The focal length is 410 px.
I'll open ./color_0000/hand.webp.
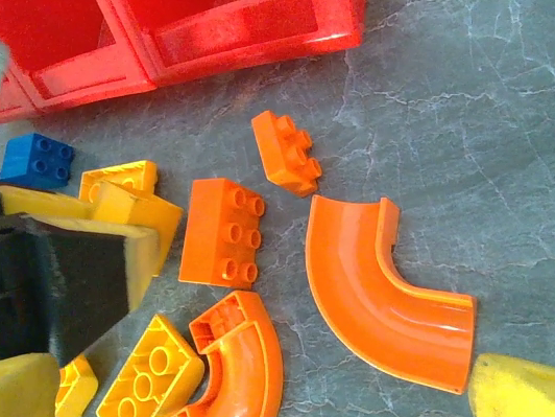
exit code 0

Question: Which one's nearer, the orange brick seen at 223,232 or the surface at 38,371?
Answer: surface at 38,371

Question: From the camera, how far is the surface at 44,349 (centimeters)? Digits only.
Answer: 15.2

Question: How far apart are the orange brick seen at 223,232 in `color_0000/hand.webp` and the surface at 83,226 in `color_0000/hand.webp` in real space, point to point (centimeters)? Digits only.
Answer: 5.7

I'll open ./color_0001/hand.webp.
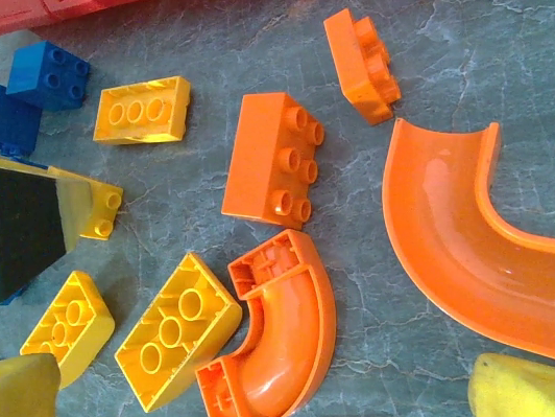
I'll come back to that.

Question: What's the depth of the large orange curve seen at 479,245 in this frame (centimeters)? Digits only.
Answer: 12.7

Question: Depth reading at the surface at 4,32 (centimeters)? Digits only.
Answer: 29.9

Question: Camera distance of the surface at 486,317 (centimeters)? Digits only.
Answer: 11.9

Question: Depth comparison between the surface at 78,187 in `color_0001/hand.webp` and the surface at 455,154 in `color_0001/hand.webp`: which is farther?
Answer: surface at 78,187 in `color_0001/hand.webp`

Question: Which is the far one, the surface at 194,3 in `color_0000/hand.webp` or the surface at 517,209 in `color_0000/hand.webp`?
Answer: surface at 194,3 in `color_0000/hand.webp`

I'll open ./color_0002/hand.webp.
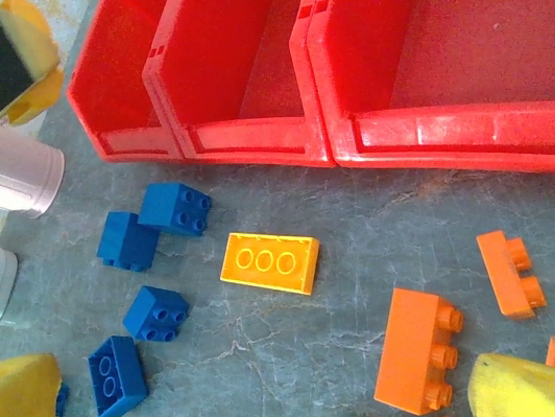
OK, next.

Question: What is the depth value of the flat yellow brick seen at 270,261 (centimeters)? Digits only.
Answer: 24.8

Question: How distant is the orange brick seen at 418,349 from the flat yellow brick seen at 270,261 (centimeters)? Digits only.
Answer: 10.6

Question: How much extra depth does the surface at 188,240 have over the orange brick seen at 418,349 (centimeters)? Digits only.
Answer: 14.6

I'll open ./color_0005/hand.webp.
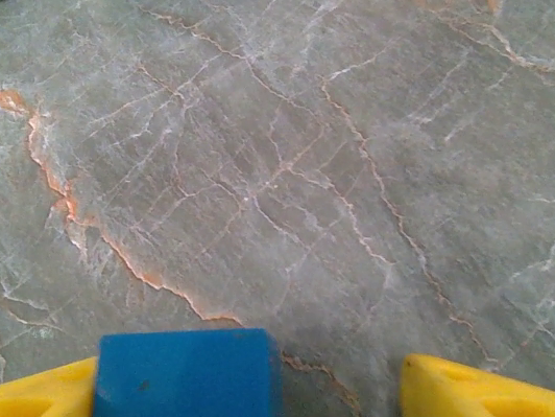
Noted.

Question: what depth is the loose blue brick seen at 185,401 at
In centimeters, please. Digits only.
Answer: 7.2

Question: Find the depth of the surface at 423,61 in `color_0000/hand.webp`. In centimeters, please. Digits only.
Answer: 18.1

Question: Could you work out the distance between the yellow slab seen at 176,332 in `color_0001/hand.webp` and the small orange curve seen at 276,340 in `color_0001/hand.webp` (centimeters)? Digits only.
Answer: 4.8

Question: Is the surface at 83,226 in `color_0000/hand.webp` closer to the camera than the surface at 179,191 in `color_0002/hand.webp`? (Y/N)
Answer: Y

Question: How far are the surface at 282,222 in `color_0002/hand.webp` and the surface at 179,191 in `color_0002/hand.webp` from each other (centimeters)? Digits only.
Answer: 7.8

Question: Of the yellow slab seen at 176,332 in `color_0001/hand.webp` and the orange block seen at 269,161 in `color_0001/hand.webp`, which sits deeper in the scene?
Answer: yellow slab

